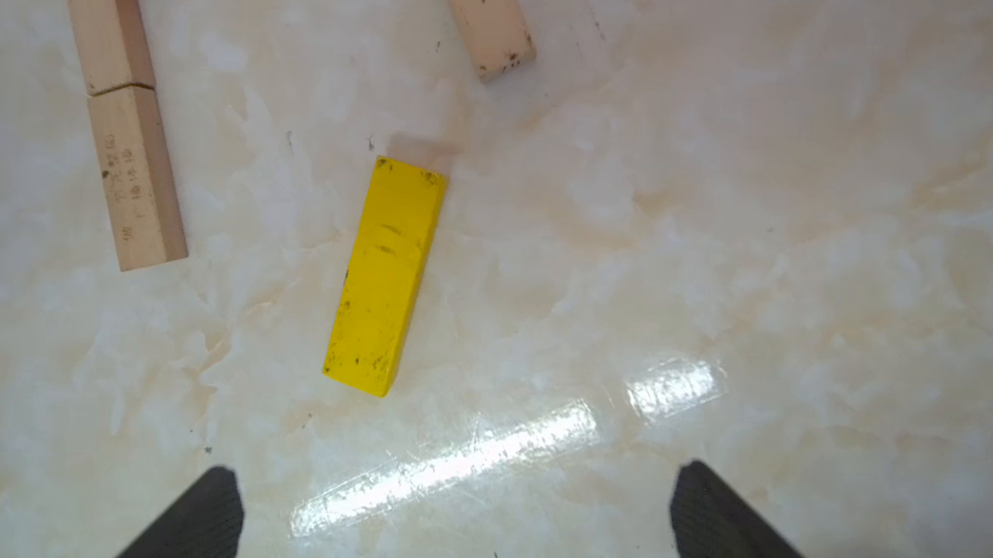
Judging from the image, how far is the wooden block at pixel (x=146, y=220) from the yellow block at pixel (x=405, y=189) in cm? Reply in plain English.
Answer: Measured point to point, the wooden block at pixel (x=146, y=220) and the yellow block at pixel (x=405, y=189) are 12.0 centimeters apart.
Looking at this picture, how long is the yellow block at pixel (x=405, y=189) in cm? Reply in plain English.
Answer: The true length of the yellow block at pixel (x=405, y=189), not its pixel size, is 9.0 centimeters.
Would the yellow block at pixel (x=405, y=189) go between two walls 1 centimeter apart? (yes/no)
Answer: no
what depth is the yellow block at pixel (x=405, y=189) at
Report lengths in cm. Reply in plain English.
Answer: In this image, the depth of the yellow block at pixel (x=405, y=189) is roughly 20.7 centimeters.
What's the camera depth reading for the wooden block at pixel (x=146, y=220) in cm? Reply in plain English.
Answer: From the viewpoint of this photo, the wooden block at pixel (x=146, y=220) is 22.6 centimeters away.
